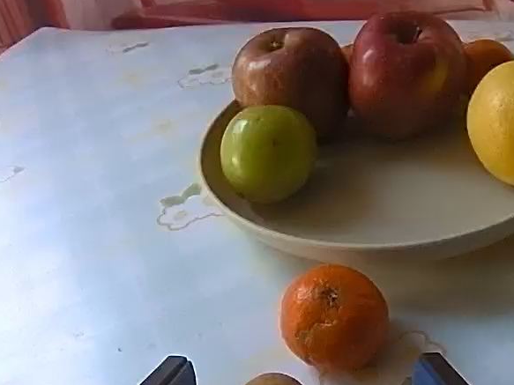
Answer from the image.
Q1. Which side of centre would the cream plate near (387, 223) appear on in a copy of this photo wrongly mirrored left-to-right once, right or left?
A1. Left

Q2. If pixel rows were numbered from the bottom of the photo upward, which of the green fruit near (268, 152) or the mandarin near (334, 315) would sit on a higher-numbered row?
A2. The green fruit

